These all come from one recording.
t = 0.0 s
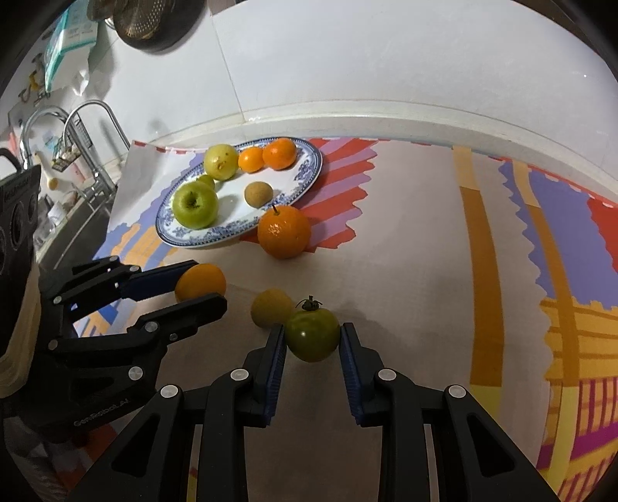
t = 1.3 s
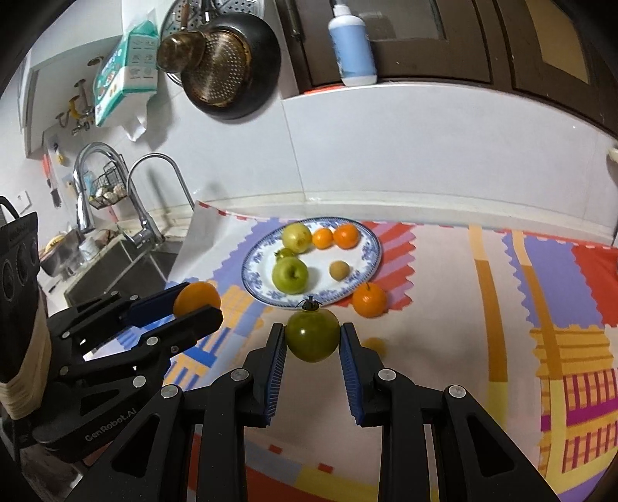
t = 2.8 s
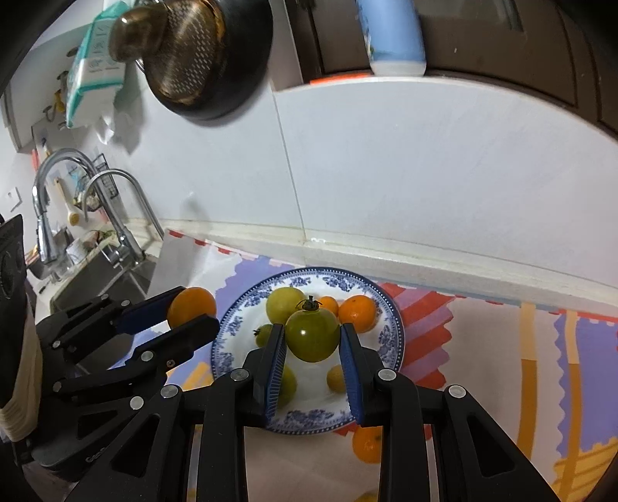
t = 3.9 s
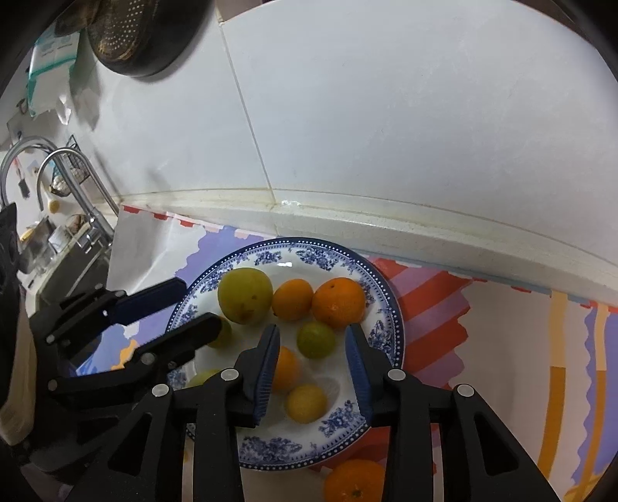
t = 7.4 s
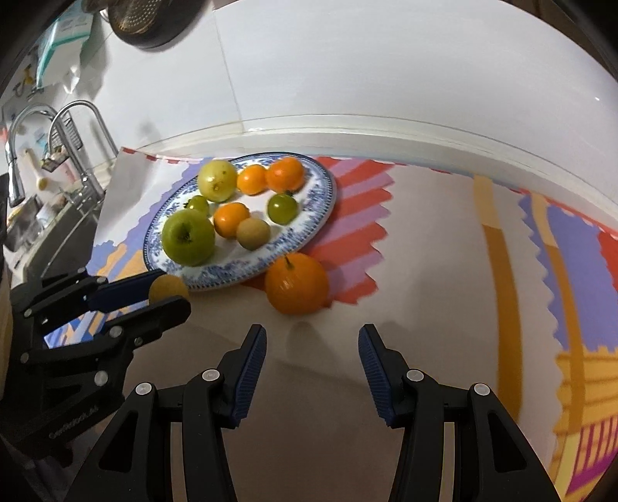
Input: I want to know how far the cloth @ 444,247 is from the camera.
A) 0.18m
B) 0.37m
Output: A
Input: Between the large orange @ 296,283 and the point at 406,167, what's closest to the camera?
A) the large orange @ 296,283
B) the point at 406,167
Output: A
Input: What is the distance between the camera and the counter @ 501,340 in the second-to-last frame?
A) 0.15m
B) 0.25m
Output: A
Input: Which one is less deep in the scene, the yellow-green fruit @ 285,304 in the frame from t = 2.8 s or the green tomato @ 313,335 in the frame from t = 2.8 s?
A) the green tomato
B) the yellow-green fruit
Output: A
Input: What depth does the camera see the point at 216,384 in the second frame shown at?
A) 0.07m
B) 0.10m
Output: A
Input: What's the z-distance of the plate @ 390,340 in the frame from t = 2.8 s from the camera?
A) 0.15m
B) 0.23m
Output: B
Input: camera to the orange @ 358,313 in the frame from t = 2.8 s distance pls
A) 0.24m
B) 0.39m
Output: A
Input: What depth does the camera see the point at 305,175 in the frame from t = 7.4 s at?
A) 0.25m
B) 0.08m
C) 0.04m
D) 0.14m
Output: A
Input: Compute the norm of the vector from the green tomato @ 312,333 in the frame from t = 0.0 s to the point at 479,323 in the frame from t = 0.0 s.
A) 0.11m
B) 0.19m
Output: A
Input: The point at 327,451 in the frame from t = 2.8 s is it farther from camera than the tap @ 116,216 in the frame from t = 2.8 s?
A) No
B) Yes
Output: A
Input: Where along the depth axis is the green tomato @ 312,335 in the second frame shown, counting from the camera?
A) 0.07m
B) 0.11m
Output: B
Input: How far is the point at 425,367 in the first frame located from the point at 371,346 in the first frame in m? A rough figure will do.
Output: 0.04m
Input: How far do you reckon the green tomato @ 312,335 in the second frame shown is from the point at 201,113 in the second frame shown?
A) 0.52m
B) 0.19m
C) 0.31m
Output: A
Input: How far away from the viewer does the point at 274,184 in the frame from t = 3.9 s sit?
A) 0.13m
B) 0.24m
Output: B
